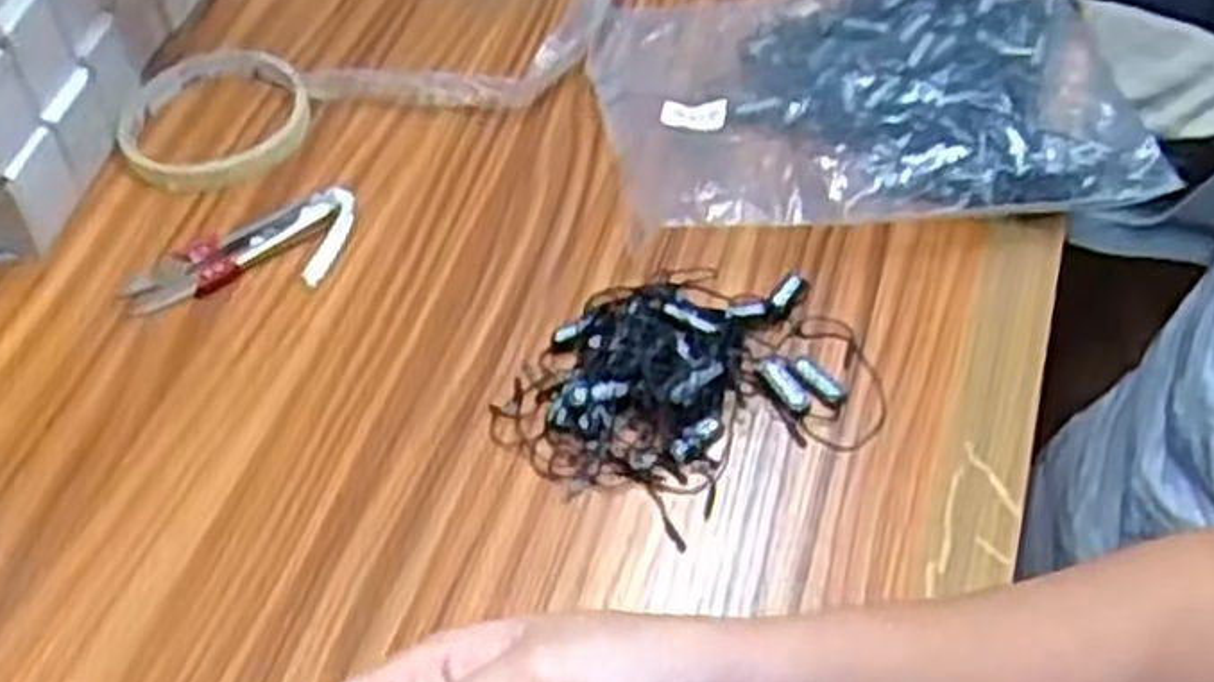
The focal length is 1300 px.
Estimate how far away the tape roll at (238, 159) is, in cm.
60.5
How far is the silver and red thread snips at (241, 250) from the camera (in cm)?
56.2
